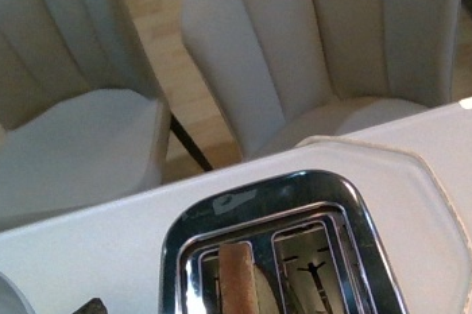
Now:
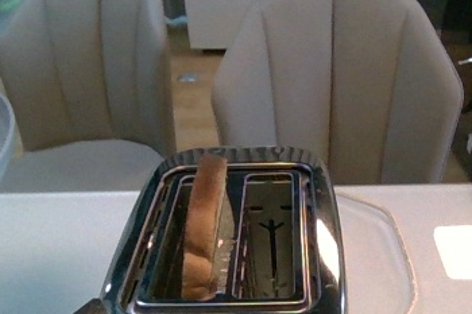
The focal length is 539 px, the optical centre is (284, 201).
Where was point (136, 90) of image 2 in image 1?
[97, 35]
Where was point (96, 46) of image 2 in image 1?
out of view
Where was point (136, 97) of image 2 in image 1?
[99, 42]
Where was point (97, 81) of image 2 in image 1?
[51, 35]
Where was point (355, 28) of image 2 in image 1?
out of view
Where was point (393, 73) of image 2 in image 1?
out of view
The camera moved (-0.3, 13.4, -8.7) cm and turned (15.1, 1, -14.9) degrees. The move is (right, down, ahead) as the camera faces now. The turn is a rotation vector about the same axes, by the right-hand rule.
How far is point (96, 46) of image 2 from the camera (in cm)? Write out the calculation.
Same point in image 1: out of view, so can't triangulate
Estimated depth: about 140.1 cm
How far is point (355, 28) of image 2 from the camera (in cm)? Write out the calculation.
Same point in image 1: out of view, so can't triangulate
Estimated depth: about 108.4 cm
